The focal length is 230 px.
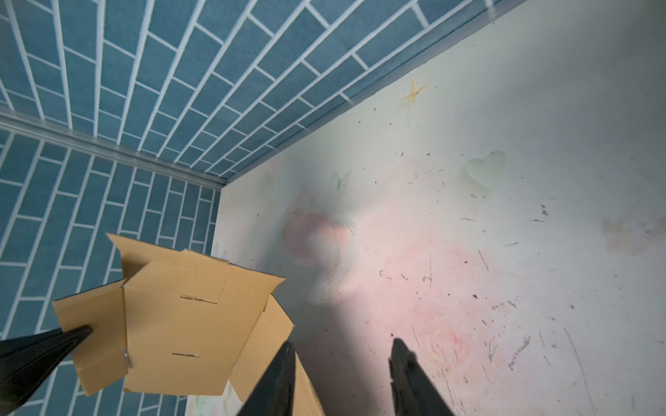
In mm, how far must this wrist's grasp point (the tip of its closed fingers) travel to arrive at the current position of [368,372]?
208

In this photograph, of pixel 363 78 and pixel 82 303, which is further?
pixel 363 78

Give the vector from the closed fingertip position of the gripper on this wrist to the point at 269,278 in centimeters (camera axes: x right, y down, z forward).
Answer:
(-7.2, 1.2, 15.5)

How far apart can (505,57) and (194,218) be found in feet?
2.653

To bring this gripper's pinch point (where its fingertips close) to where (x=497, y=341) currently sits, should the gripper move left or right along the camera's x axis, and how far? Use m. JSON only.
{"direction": "right", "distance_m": 0.132}

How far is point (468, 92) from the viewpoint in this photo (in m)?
0.253

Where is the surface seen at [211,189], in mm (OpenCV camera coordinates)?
(-418, -83, 783)

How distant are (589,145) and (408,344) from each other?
0.220m

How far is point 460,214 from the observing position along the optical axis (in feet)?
0.764

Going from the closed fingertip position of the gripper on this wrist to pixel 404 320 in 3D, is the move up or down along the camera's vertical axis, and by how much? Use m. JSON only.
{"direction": "down", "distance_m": 0.053}

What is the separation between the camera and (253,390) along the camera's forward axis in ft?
0.227

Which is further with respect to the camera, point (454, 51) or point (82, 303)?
point (454, 51)

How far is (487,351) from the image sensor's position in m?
0.195

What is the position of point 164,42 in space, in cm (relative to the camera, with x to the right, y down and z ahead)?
(-24.6, -23.3, 33.6)

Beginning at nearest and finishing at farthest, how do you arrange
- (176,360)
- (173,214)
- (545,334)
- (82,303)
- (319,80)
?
(545,334), (82,303), (176,360), (319,80), (173,214)

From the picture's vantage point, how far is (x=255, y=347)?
0.301 m

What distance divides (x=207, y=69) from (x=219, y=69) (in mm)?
20

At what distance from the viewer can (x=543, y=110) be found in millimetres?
204

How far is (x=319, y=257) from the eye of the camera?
0.364 metres

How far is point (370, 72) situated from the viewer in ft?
1.209

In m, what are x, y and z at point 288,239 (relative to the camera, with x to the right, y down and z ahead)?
(-0.087, 0.042, 0.432)

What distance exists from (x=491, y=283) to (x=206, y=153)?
2.231 ft

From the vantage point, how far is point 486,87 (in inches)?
9.51

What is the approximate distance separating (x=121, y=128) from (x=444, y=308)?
2.417ft

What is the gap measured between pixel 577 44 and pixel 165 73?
1.735 ft

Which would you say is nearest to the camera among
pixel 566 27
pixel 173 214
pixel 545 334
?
pixel 545 334
